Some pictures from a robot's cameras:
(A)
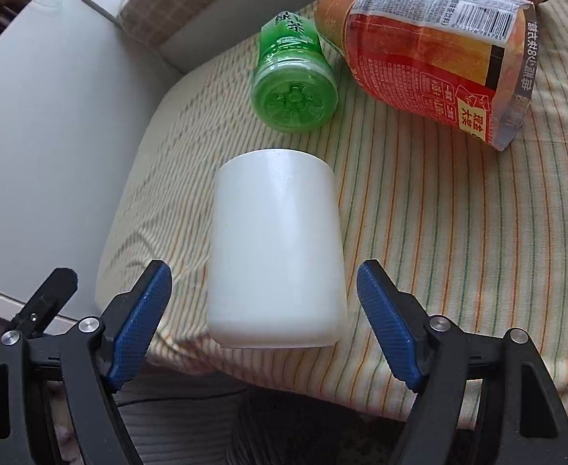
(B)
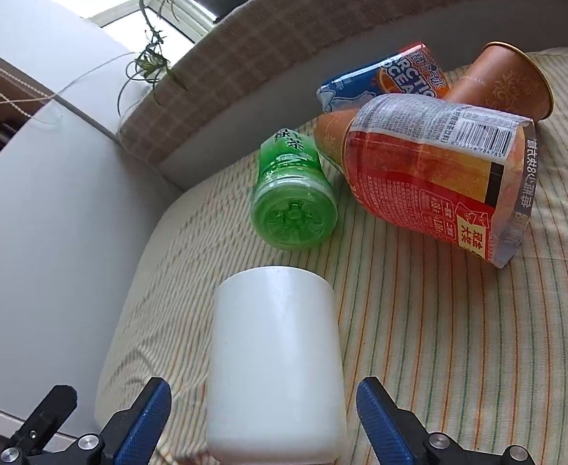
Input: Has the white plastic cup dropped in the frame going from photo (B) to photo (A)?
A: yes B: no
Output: B
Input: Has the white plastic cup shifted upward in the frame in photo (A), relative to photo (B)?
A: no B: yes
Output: B
